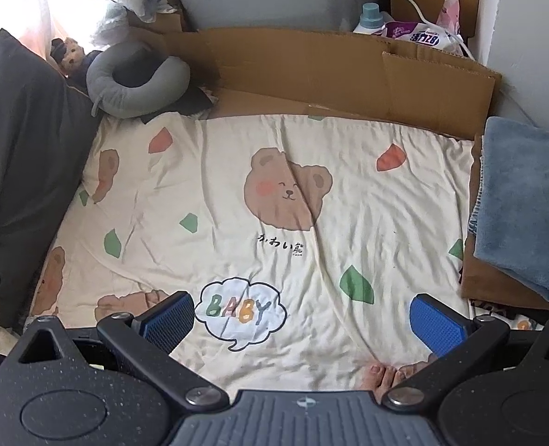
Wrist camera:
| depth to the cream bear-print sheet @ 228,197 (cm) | 78.3 |
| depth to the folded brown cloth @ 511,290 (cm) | 46.9 |
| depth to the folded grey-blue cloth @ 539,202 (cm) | 44.4 |
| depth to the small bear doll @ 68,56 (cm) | 81.2 |
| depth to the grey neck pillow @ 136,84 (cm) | 89.9 |
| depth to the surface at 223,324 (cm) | 64.2 |
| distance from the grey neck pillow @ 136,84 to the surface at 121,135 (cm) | 15.5 |
